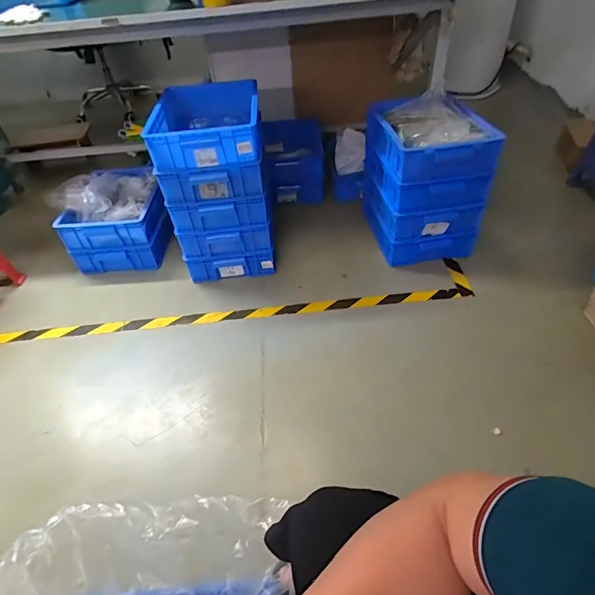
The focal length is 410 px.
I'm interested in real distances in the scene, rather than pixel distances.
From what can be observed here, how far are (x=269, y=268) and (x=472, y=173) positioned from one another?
668 millimetres

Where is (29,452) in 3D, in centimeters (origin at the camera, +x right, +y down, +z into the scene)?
(-66.2, 38.2, 100.4)

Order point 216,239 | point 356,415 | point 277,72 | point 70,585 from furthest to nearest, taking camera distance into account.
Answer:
point 277,72 > point 216,239 > point 356,415 > point 70,585

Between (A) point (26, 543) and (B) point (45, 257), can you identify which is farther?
(B) point (45, 257)

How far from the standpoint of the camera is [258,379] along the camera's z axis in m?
1.084

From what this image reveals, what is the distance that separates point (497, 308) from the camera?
3.769ft

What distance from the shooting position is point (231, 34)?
1561mm

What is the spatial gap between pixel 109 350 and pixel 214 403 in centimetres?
39.7

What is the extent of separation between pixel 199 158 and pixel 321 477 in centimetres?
87.8

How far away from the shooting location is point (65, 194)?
54.62 inches

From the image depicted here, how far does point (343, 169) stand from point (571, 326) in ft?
3.163

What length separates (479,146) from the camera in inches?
42.12

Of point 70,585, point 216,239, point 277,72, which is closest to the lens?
point 70,585

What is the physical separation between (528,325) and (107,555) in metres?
1.056

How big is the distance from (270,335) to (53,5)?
1.238 metres

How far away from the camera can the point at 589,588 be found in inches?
9.03

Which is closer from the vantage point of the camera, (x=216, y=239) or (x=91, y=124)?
(x=216, y=239)

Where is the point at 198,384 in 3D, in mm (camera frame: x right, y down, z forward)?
(-269, 237, 1105)

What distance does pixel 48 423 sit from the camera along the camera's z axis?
1051 millimetres

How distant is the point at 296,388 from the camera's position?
1066mm

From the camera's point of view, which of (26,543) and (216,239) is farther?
(216,239)

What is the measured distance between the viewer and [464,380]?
106.8cm

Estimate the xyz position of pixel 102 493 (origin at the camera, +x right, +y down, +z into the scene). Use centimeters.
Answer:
(-44.0, 44.3, 92.0)
